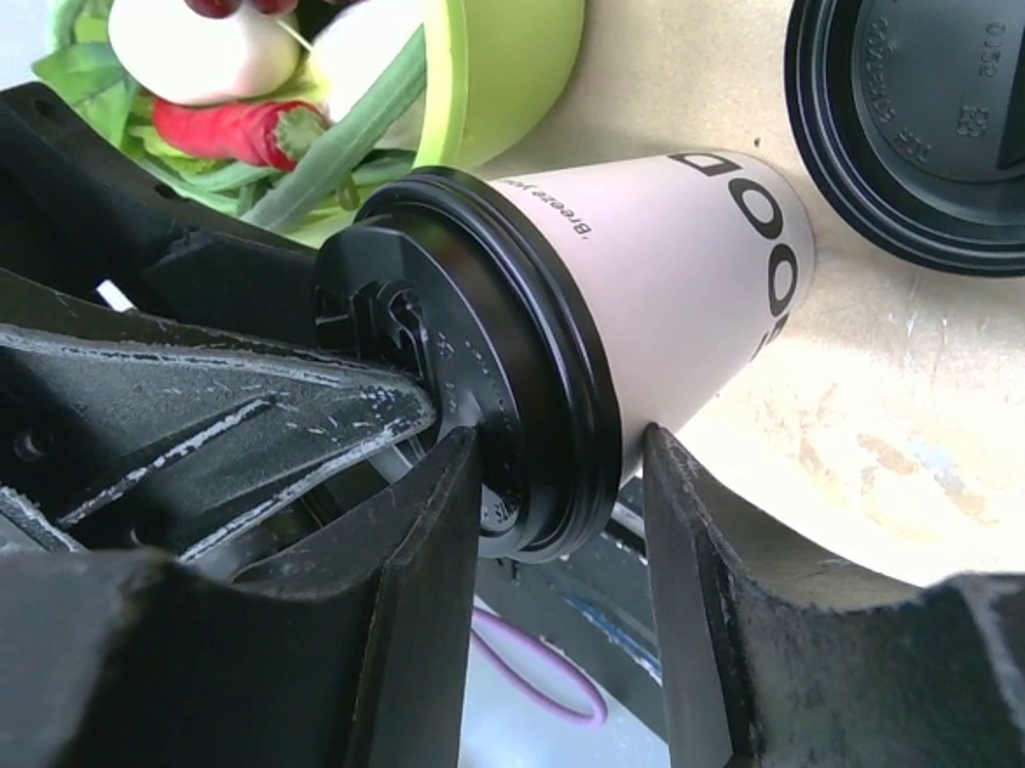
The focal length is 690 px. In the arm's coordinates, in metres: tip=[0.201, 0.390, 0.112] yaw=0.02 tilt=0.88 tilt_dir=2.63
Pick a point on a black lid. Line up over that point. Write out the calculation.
Black lid: pixel (952, 68)
Spot straight below the gripper: (776, 329)
Error right in the picture ≈ 0.029 m
Error up in the picture ≈ 0.071 m
Picture right, in the arm's axes = (cos(yaw), sin(yaw)) = (cos(0.02), sin(0.02)) = (1.000, 0.020)
Picture up, in the arm's axes = (-sin(yaw), cos(yaw)) = (-0.020, 1.000)
Move = error right × picture right + error up × picture up = 0.029 × (1.000, 0.020) + 0.071 × (-0.020, 1.000) = (0.028, 0.072) m
Target = tip + move = (0.201, 0.390) + (0.028, 0.072) = (0.229, 0.462) m
Distance to move = √(0.028² + 0.072²) = 0.077 m
Lined up before the move (within 0.02 m)? 0.077 ≥ 0.02, so no
